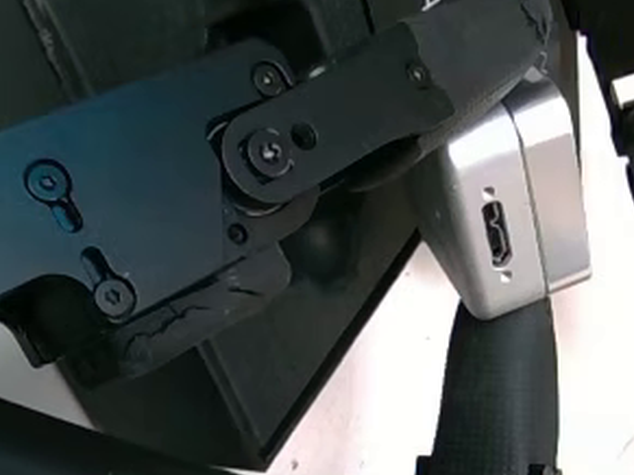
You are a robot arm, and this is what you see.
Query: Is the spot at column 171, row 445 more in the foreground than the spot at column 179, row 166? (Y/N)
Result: N
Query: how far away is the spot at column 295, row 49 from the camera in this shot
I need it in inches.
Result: roughly 7.0 in
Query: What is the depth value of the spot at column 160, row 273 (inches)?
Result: roughly 3.3 in
